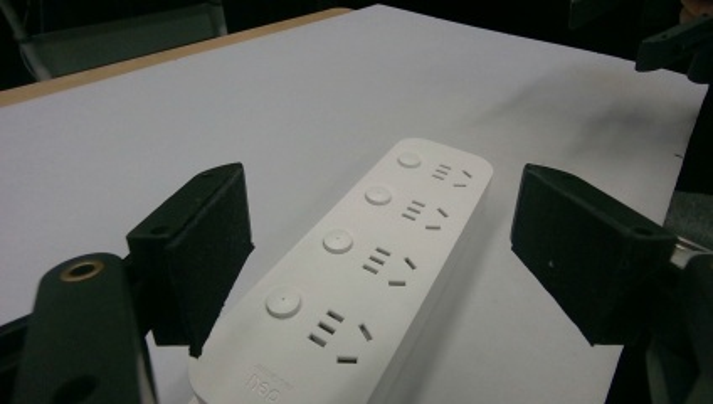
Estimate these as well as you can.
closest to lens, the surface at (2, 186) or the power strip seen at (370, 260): the power strip seen at (370, 260)
